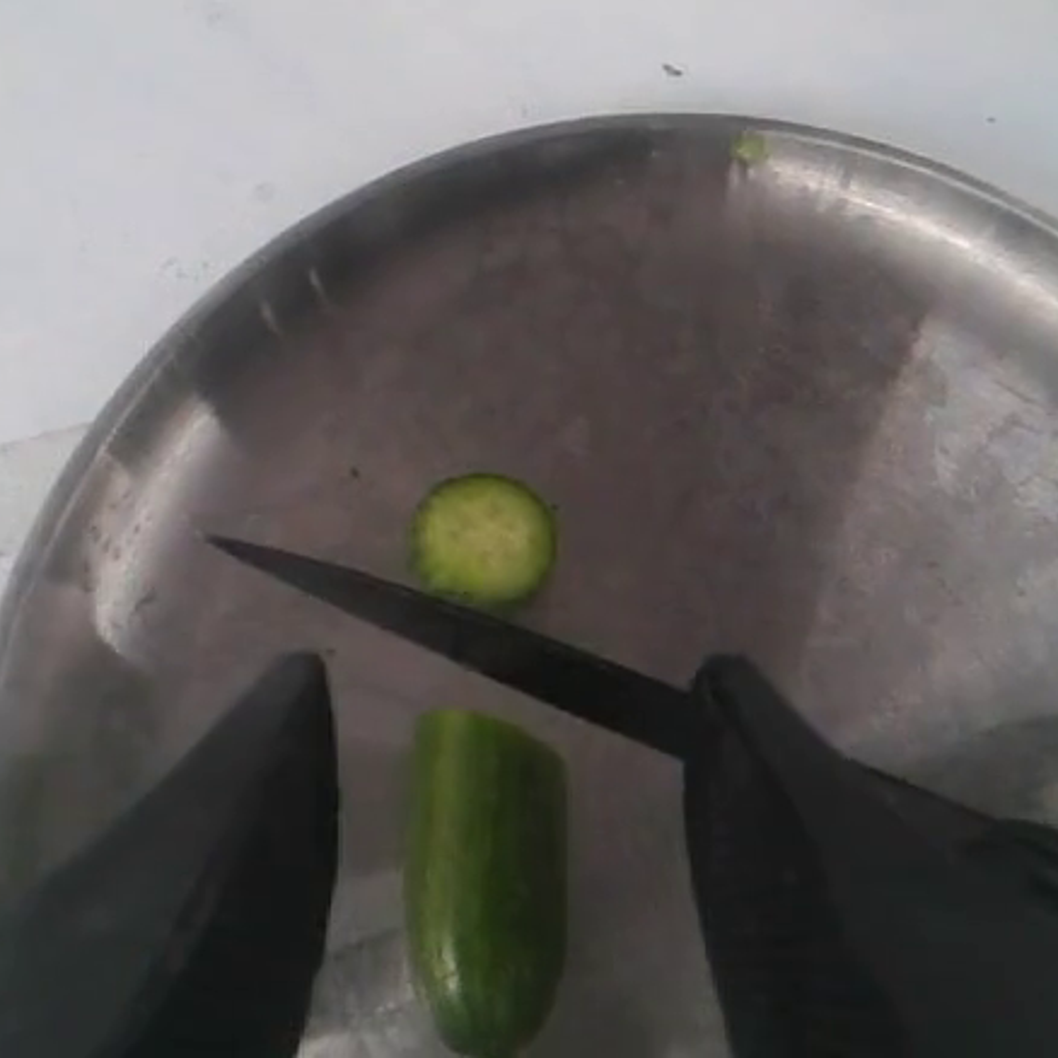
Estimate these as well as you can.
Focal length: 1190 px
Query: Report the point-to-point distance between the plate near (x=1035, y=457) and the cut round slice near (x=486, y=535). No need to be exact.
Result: Around 12 centimetres.
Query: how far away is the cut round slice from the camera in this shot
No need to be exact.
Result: Around 20 centimetres.
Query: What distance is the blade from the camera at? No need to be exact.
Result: Around 21 centimetres.
